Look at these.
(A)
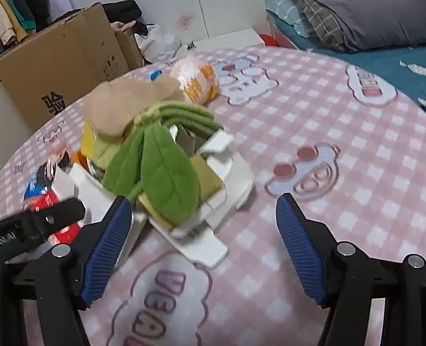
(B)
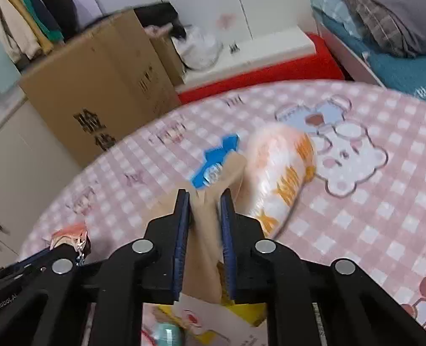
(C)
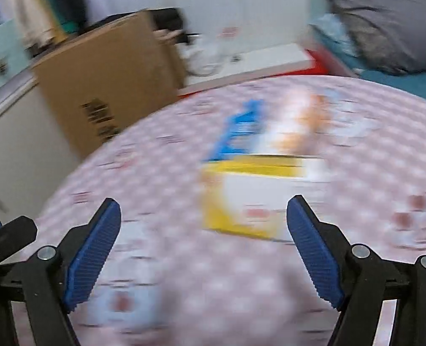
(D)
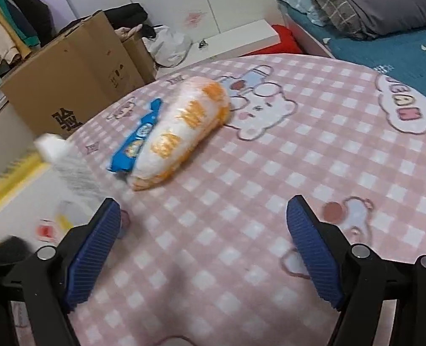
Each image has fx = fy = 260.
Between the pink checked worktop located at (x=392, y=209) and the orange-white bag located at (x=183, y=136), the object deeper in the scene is the orange-white bag.
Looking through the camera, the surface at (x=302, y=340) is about 4.6 inches away.
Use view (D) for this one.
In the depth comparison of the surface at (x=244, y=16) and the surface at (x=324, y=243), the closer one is the surface at (x=324, y=243).
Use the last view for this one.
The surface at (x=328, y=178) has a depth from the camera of 6.9 inches.
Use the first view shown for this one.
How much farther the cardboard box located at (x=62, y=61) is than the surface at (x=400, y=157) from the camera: 22.5 inches.
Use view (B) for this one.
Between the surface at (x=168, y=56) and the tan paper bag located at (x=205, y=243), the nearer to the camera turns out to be the tan paper bag located at (x=205, y=243).
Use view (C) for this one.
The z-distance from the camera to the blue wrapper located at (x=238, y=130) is 11.3 inches.
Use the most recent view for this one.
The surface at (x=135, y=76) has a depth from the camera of 41.2 inches.
